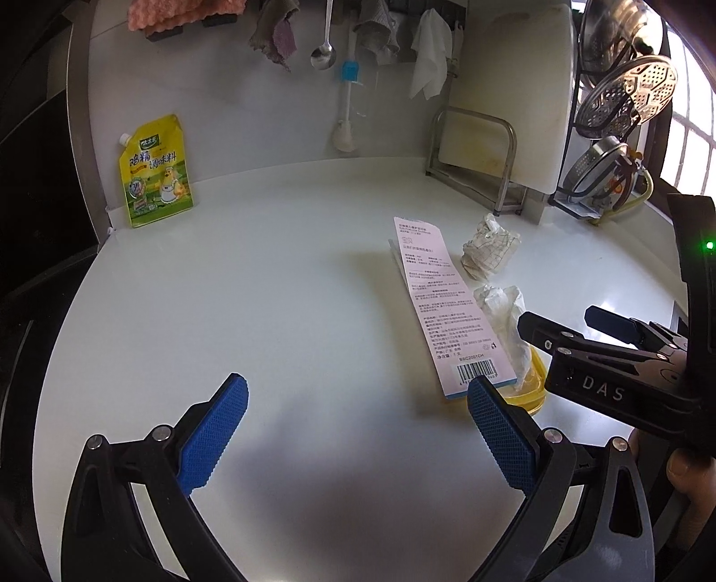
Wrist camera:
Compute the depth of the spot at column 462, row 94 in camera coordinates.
about 40.5 centimetres

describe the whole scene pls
It's a white counter in a kitchen, with a yellow pouch at the back left and a printed paper slip beside crumpled white tissues on the right. Cloths and a ladle hang along the back wall, and a rack with a cutting board and metal cookware stands near a window. Blue-padded gripper jaws are at the bottom, and another black gripper labelled DAS reaches in from the right.

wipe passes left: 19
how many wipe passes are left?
19 wipe passes

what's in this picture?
A white kitchen counter with a yellow seasoning pouch, a long printed paper slip and crumpled tissues on it, seen past the blue-padded jaws of a gripper.

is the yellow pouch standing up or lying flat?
It's standing upright, leaning against the wall.

